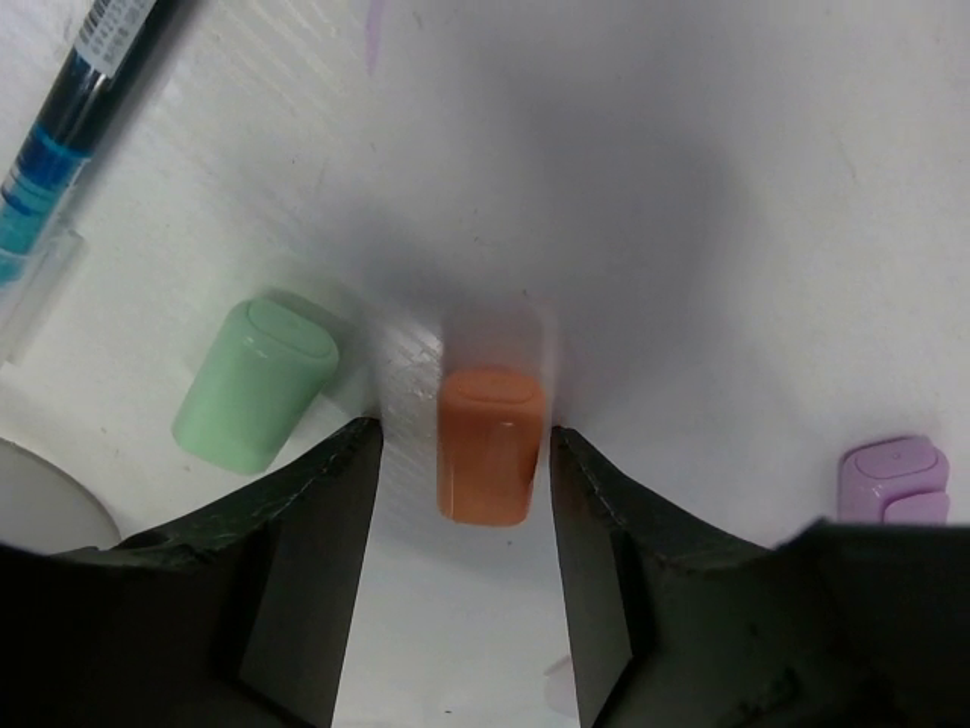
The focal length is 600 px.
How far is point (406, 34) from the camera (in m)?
0.099
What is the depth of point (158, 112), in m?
0.106
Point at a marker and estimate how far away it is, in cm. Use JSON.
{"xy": [118, 34], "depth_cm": 9.3}
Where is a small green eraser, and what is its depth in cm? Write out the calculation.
Position in the image: (270, 360)
Edges: (204, 362), (302, 414)
Span in pixels = sqrt((302 - 204)**2 + (414 - 362)**2) = 111 px
Physical span ~ 2.3 cm
Distance from the camera = focal length * physical span / span in pixels = 600 * 2.3 / 111 = 12.4 cm
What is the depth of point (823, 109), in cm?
10.6
